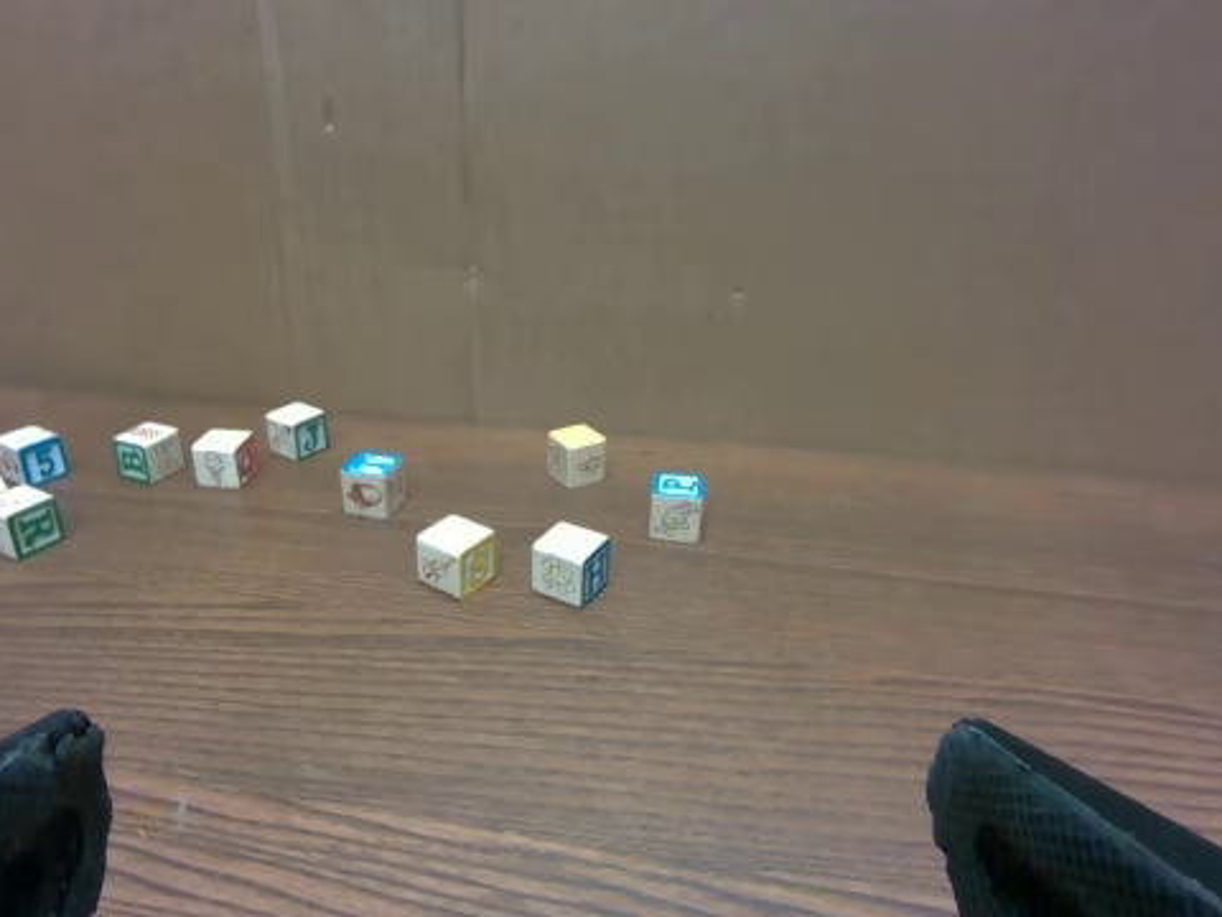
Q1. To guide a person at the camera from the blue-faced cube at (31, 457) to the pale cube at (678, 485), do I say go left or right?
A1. right

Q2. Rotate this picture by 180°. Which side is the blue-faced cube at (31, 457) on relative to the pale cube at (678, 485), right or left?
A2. right

